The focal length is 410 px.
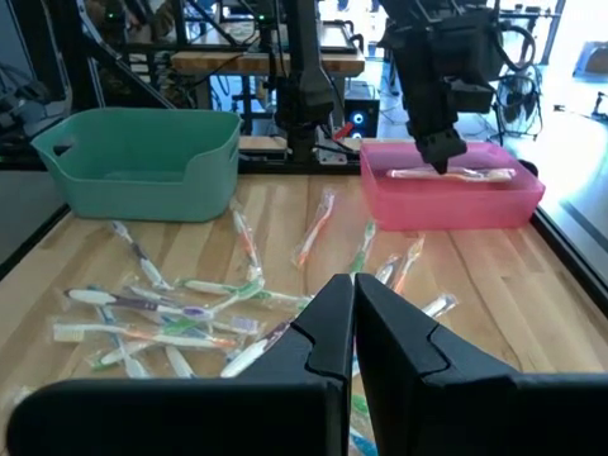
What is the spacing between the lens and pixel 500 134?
2.980 metres

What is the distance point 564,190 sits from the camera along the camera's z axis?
2.431 metres

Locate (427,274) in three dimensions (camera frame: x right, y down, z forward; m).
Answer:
(0.159, 0.059, 0.524)

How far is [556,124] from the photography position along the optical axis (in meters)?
3.453

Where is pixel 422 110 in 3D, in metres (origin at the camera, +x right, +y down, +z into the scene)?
(0.156, -0.154, 0.532)

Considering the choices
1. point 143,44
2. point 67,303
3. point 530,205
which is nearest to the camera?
point 67,303

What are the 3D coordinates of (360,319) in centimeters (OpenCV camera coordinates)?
(1.3, 2.0, 9.1)

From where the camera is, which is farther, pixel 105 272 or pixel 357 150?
pixel 357 150

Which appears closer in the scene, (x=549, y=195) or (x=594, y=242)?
(x=594, y=242)

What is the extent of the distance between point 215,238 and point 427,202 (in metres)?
0.306

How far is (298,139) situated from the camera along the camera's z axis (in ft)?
2.463

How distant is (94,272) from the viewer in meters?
0.527

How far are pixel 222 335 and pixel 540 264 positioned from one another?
16.51 inches

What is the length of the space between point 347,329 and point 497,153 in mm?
737

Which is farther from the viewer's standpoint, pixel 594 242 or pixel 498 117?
pixel 498 117

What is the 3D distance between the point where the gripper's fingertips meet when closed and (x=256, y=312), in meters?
0.375

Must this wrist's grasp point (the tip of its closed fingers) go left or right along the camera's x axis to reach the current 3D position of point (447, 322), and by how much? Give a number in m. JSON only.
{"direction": "right", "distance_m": 0.146}

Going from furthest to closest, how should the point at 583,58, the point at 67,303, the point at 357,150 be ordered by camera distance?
the point at 583,58, the point at 357,150, the point at 67,303

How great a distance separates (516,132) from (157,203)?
3.233 meters

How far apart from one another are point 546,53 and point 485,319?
4511mm

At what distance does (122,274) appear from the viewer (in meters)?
0.526

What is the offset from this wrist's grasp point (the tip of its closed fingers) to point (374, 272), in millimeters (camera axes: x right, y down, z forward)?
(75, 40, 417)

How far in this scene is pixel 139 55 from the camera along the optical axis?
172.2 centimetres

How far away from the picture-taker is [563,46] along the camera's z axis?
12.710 feet

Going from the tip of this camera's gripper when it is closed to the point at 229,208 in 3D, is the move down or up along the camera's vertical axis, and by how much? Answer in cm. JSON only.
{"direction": "up", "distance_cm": 4.9}

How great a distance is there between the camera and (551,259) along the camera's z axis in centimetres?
54.6

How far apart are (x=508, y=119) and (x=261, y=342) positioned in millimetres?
3281
